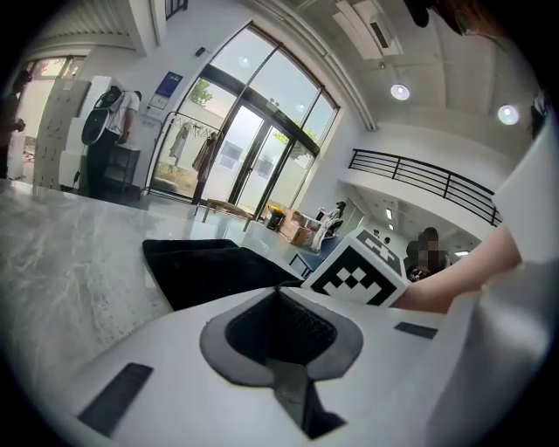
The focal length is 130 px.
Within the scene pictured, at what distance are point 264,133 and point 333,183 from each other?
264.7 cm

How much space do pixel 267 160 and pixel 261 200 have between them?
100.7 cm

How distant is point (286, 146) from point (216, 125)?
1.711 meters

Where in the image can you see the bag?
(210,266)

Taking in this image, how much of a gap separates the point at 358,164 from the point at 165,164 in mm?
5153

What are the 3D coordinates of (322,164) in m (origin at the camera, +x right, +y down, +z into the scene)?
(1.332, -1.706, 3.461)

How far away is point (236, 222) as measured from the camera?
279.2cm

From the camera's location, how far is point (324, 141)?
337.8 cm

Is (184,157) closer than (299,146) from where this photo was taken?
Yes

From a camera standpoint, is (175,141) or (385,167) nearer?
(175,141)

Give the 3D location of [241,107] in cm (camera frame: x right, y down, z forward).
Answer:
(-70.1, -235.8, 210.3)

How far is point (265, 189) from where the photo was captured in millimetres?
3259

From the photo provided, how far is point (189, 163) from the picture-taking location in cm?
210.6

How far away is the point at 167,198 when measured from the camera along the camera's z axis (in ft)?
6.732

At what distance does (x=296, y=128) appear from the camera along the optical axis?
2.843 meters

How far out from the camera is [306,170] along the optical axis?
363.0 cm

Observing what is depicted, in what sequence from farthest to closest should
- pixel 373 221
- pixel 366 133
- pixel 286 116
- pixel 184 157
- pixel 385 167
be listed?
pixel 373 221, pixel 366 133, pixel 385 167, pixel 286 116, pixel 184 157

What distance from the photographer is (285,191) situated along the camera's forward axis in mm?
3611
